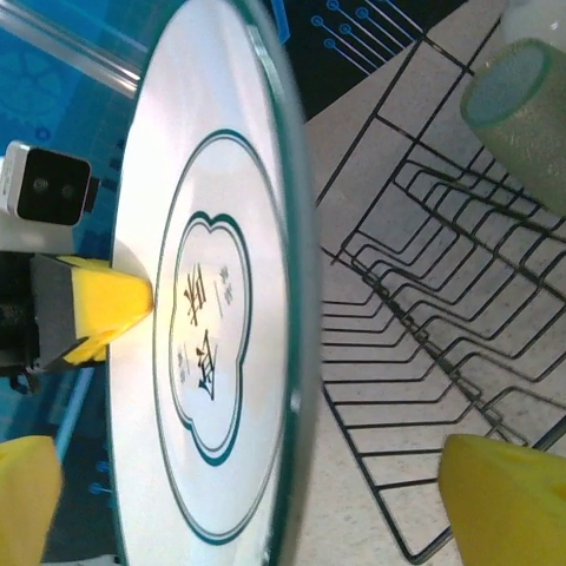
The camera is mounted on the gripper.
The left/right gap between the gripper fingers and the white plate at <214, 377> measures 0.011 metres left.
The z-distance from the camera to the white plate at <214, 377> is 0.151 metres.
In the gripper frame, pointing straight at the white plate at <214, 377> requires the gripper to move down.
